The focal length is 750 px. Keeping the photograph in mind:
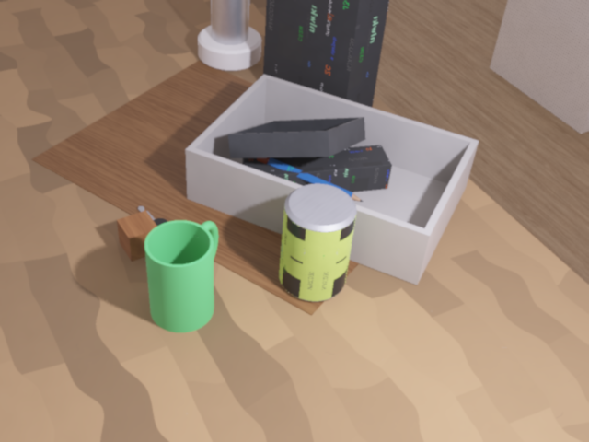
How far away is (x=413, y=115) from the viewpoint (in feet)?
8.332

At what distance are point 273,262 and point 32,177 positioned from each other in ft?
1.091

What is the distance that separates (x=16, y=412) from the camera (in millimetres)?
691

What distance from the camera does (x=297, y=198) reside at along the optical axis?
774 millimetres

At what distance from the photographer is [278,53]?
1.078 m

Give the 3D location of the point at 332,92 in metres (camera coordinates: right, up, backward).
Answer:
(0.052, 0.176, -1.036)

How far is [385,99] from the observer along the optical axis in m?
2.601

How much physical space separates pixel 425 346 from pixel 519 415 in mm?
114

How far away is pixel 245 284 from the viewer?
32.70 inches

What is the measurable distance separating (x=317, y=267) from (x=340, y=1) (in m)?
0.370

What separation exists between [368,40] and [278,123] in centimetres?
16.1

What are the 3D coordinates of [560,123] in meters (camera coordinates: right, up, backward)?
(0.902, 0.330, -2.562)

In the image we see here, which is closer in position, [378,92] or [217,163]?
[217,163]

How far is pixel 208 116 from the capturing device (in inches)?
42.08

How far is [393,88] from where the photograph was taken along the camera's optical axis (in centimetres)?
266.0

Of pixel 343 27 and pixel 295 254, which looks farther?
pixel 343 27
